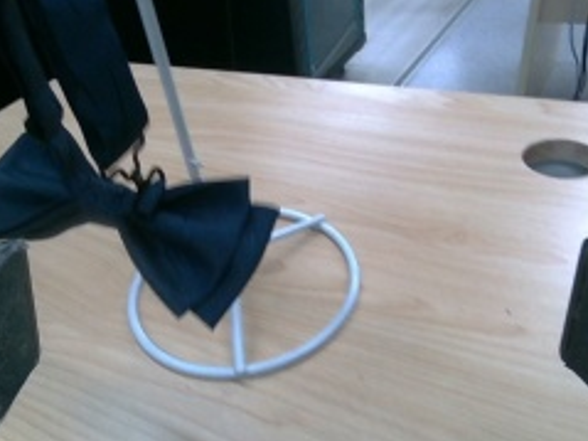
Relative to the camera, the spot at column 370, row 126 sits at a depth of seventeen inches.
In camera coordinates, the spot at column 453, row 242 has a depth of thirteen inches.
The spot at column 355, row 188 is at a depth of fifteen inches.
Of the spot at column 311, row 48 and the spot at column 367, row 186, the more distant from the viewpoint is the spot at column 311, row 48.
